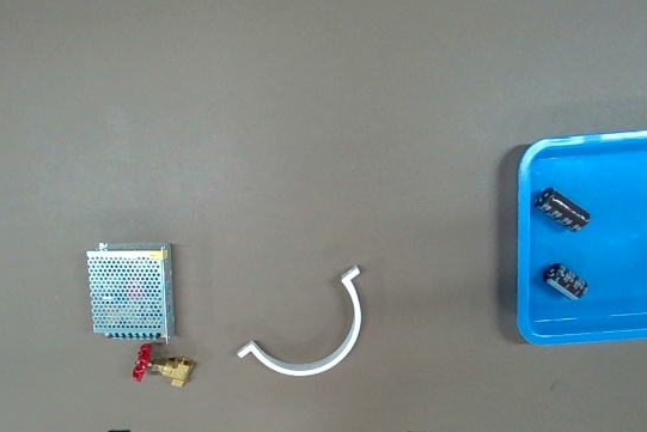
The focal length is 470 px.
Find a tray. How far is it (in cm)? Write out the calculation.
Pixel: (594, 330)
Edges: (596, 134), (596, 341)
Apparent size = 341 - 134 = 207 px
Real size ~ 26.3 cm
Distance = focal length * real size / apparent size = 470 * 26.3 / 207 = 59.7 cm
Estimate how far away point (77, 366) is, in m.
0.66
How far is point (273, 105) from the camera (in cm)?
58.7
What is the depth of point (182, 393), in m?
0.66
